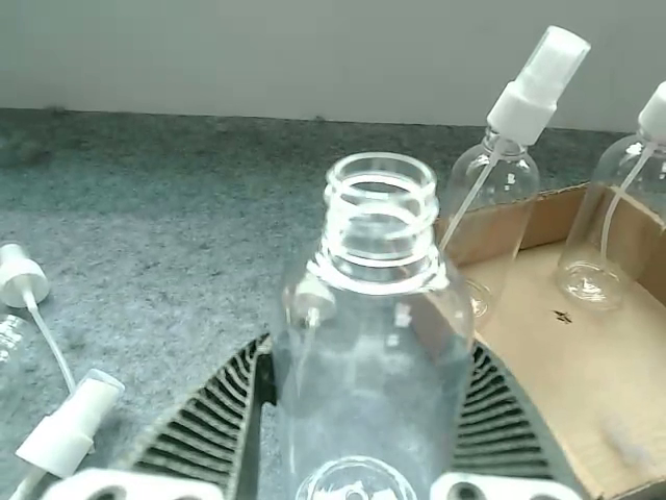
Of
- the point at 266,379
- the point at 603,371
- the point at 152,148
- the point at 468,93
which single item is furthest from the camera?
the point at 468,93

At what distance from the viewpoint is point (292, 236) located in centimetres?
31.8

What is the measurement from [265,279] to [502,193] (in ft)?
0.480

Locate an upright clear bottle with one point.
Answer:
(375, 313)

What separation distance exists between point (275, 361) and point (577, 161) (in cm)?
38.4

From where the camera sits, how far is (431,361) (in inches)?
3.78

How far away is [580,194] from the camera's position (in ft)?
0.998

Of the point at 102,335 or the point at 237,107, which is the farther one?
the point at 237,107

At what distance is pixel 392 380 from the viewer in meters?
0.096

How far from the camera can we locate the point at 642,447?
0.212m

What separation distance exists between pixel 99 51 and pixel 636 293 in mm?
457

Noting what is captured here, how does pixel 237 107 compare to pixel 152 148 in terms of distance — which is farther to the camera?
pixel 237 107

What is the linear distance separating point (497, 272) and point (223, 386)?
0.593 ft

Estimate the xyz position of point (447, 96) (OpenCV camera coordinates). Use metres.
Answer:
(0.095, -0.142, 0.433)

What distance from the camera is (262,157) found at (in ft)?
1.285

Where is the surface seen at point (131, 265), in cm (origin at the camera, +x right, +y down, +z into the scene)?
(-13.2, 0.9, 29.1)

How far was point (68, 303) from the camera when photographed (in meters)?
0.267

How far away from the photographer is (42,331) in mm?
240
